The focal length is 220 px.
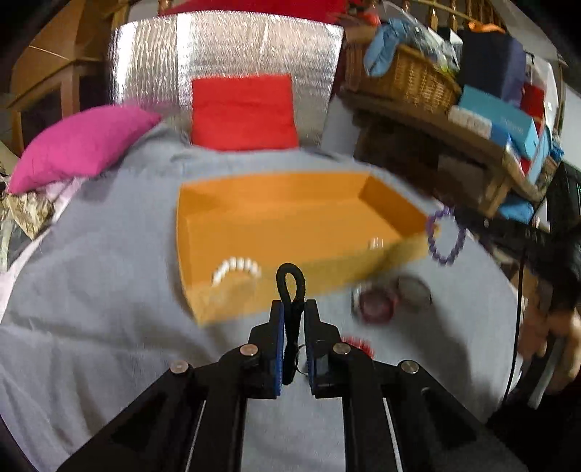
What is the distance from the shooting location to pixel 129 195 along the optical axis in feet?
1.21

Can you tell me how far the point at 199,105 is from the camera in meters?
0.67

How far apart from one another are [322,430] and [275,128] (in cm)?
84.9

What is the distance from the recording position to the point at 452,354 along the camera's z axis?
20.3cm

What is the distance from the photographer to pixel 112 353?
157 mm

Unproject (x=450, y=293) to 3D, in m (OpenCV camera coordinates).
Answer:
(0.253, 0.070, 0.282)

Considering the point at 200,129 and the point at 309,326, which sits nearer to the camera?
the point at 309,326

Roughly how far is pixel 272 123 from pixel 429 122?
54.5 centimetres

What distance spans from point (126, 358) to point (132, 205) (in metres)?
0.31

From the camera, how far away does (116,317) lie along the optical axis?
7.46 inches

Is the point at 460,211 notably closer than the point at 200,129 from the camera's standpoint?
Yes

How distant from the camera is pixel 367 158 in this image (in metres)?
1.11

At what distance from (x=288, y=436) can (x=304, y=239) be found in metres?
0.26

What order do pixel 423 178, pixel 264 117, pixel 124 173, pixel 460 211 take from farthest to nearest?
pixel 423 178
pixel 264 117
pixel 124 173
pixel 460 211

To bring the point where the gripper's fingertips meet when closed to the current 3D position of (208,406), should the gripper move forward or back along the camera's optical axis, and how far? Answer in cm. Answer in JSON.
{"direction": "back", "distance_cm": 7.8}

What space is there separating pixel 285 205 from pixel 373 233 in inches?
6.31

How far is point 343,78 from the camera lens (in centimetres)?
78.0

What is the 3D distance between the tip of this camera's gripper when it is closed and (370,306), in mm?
155

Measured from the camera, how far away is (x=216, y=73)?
0.66m

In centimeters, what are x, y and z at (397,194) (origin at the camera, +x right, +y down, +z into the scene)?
(20.1, -10.3, 37.7)

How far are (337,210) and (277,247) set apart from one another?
0.523 feet

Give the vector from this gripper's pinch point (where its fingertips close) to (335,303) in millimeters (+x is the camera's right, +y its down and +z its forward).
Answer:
(52, 28, 118)

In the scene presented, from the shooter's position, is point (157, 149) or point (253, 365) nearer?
point (253, 365)

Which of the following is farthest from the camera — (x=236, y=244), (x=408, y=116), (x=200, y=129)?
(x=200, y=129)

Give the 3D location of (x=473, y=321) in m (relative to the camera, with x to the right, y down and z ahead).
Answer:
(0.284, 0.112, 0.245)

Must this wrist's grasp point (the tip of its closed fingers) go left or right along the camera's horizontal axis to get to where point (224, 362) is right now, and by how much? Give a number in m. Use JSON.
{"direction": "left", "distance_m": 0.025}

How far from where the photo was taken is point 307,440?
0.14m
